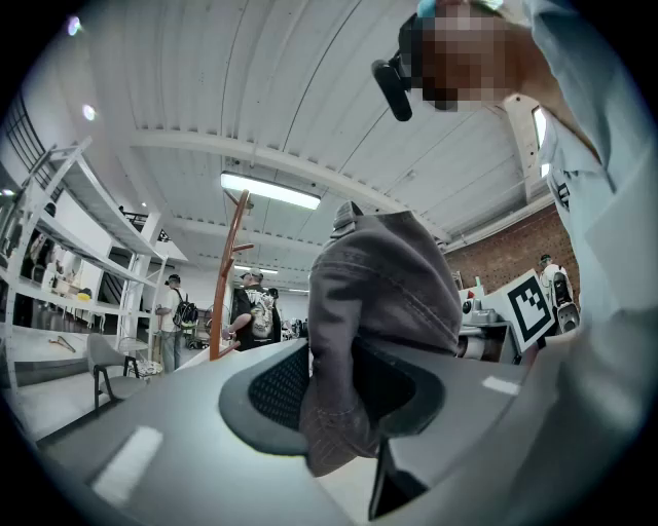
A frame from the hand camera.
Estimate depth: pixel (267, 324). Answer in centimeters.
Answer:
137
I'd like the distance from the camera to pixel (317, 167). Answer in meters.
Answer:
1.71
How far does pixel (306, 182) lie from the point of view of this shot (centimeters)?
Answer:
202
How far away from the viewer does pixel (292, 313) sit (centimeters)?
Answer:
522
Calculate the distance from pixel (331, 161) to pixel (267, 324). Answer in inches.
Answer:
77
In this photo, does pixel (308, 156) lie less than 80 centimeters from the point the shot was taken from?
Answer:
no
